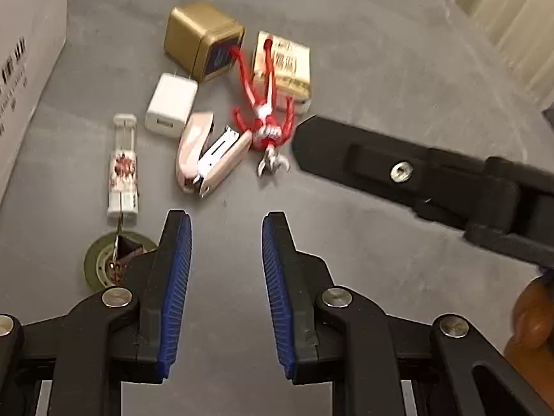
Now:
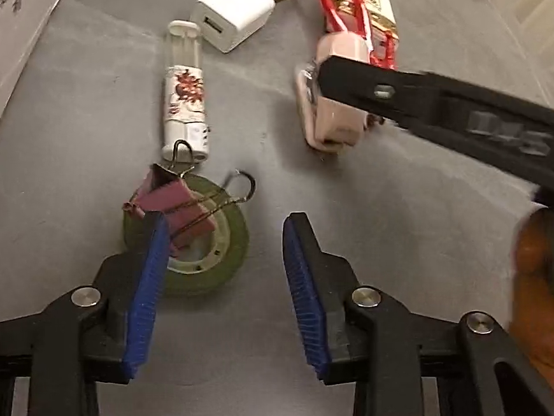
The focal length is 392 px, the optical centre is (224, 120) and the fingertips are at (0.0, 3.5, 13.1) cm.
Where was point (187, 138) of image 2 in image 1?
[121, 203]
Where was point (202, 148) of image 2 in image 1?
[132, 209]
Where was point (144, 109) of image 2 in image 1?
[97, 184]
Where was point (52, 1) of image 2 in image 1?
[29, 113]
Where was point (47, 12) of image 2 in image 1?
[26, 122]
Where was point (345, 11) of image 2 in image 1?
[258, 81]
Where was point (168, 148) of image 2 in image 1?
[109, 211]
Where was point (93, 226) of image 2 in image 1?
[67, 265]
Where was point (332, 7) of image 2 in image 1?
[246, 80]
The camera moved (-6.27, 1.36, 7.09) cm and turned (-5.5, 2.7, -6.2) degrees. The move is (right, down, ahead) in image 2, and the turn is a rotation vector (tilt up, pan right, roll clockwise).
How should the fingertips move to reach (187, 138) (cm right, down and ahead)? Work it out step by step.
Same point in image 1: (121, 203)
Lens distortion: small
Without the rotation = (121, 203) rotated by (5.5, -2.7, 6.2) degrees = (96, 153)
Disparity in x = 96 − 187 = -91 px
Pixels from centre = 96 − 224 = -128 px
Depth = (focal length × move right − pixels from centre × move ahead) / disparity = (392 × (-6.27) − (-128) × 7.09) / (-91) = (-2457.84 − (-907.52)) / (-91) = -1550.32 / (-91) = 17.0 cm
Right of the camera = (x − centre x) × depth / focal length = (187 − 224) × 17.0 / 392 = -1.6 cm
Down from the camera = (y − centre y) × depth / focal length = (138 − 120) × 17.0 / 392 = 0.8 cm
Offset = (right, down, depth) − fingertips = (-1.6, 0.8, 17.0) − (0.0, 3.5, 13.1) = (-1.6, -2.7, 3.9) cm
Between the fingers? no
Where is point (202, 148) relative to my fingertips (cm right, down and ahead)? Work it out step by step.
Same point in image 1: (132, 209)
Lens distortion: small
Without the rotation = (132, 209) rotated by (5.5, -2.7, 6.2) degrees = (107, 160)
Disparity in x = 107 − 202 = -95 px
Pixels from centre = 107 − 224 = -117 px
Depth = (focal length × move right − pixels from centre × move ahead) / disparity = (392 × (-6.27) − (-117) × 7.09) / (-95) = (-2457.84 − (-829.53)) / (-95) = -1628.31 / (-95) = 17.1 cm
Right of the camera = (x − centre x) × depth / focal length = (202 − 224) × 17.1 / 392 = -1.0 cm
Down from the camera = (y − centre y) × depth / focal length = (148 − 120) × 17.1 / 392 = 1.2 cm
Offset = (right, down, depth) − fingertips = (-1.0, 1.2, 17.1) − (0.0, 3.5, 13.1) = (-1.0, -2.3, 4.0) cm
Between the fingers? no
